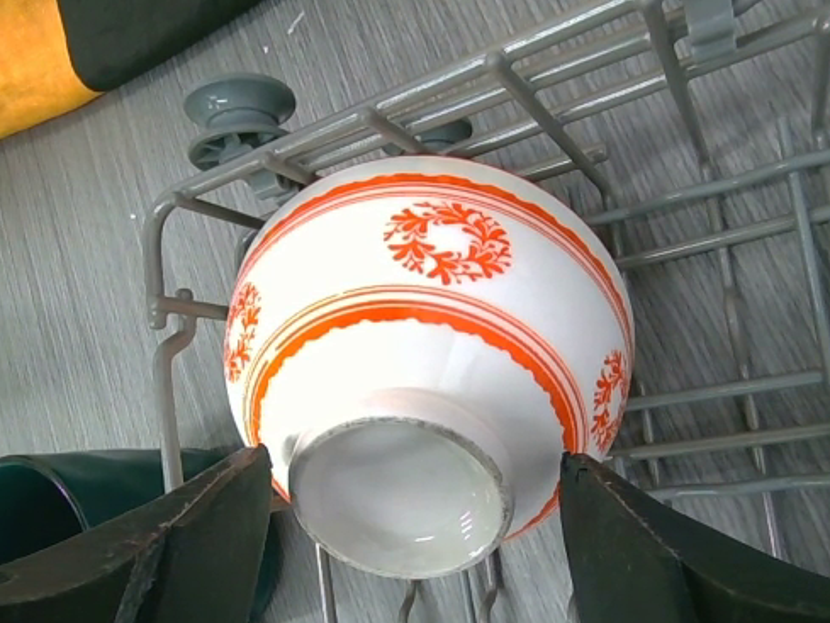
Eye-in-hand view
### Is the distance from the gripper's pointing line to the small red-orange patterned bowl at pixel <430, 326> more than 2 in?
no

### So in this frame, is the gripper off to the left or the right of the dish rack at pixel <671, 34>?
left

